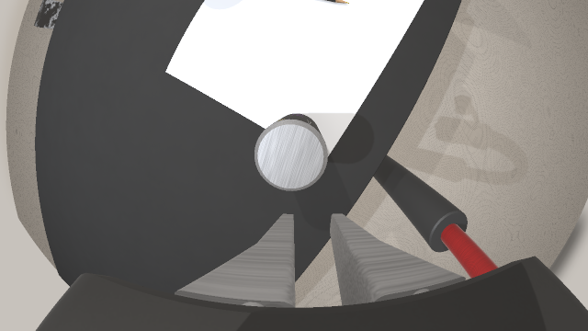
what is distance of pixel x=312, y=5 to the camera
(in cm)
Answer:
Depth: 25.5 cm.
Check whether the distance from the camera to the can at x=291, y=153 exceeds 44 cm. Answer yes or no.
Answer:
No.
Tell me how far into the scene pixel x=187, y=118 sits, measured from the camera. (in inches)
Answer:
It's roughly 12.2 in from the lens.
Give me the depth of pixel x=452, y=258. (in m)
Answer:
Somewhere near 1.376 m.
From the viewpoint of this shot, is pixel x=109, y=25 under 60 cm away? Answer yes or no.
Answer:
Yes.
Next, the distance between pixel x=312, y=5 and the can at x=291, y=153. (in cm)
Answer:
~22.7 cm
